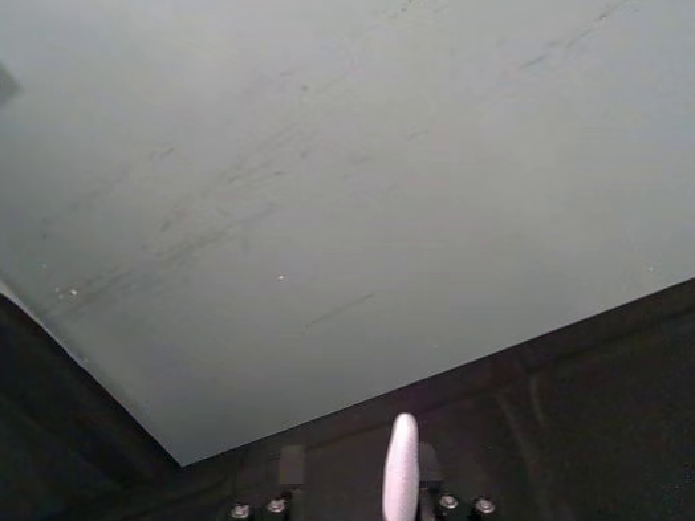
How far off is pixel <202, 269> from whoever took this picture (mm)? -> Estimated at 783 millimetres.
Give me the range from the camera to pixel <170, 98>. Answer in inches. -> Maybe 26.3 inches.
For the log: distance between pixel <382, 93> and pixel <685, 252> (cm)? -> The distance is about 45.5 centimetres.
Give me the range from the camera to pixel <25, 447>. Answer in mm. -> Roughly 816 millimetres from the viewpoint.
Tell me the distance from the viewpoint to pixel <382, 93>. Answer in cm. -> Roughly 64.7 centimetres from the viewpoint.
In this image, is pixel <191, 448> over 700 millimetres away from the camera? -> Yep
